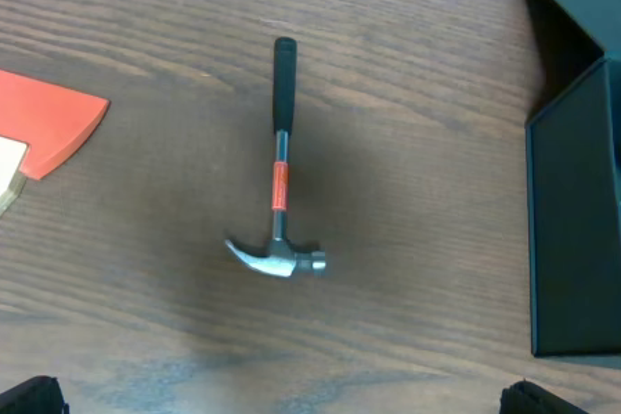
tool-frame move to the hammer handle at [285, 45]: right: 0.1 cm / up: 5.9 cm / forward: 30.1 cm
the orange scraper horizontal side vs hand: left
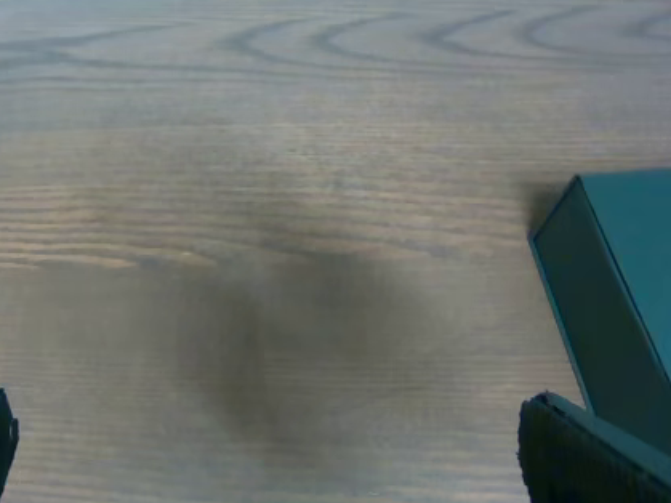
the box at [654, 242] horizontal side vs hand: right
